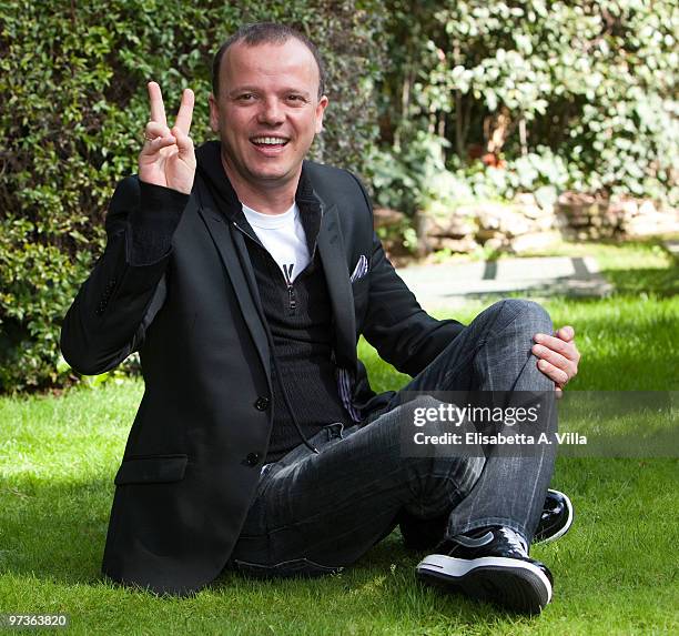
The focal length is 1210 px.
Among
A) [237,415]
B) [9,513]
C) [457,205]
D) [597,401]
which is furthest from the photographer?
[457,205]

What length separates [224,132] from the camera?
315cm

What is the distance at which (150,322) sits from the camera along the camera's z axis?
9.57 feet

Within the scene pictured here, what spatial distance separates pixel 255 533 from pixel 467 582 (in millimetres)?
596

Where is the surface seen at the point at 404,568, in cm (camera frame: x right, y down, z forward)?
(17, 66, 319)

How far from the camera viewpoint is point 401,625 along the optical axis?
2.74 m

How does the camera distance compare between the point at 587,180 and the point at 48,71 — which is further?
the point at 587,180

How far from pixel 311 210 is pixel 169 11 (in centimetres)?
285

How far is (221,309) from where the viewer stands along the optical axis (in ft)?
9.74

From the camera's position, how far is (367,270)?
3.41 m

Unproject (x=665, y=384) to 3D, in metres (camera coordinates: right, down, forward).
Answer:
(1.44, 0.29, 5.36)

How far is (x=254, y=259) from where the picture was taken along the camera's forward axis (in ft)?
10.2

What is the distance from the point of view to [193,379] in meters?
2.94

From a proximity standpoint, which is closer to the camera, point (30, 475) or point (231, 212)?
point (231, 212)

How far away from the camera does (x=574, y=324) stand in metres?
6.82

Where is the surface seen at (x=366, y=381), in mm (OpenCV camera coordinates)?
(76, 177, 3396)

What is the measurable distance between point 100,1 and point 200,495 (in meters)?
3.31

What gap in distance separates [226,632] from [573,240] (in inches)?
369

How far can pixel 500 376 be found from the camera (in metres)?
2.88

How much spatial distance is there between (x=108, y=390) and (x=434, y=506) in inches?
125

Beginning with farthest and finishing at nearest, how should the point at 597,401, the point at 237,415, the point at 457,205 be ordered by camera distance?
1. the point at 457,205
2. the point at 597,401
3. the point at 237,415

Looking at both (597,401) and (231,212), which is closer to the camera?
(231,212)

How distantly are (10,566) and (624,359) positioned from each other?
3482mm
